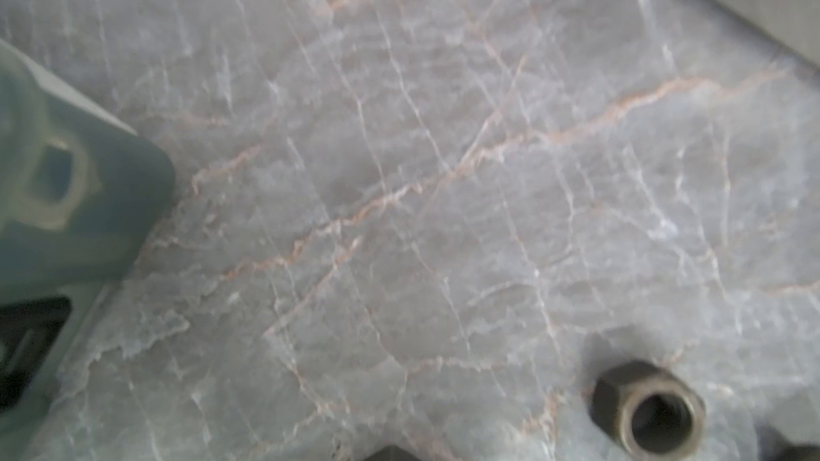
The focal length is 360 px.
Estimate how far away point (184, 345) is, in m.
0.098
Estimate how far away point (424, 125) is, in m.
0.094
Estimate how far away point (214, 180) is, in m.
0.096
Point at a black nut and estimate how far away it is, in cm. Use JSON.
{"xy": [647, 409], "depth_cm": 9.2}
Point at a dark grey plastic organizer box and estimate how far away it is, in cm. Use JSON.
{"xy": [17, 191], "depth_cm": 5.4}
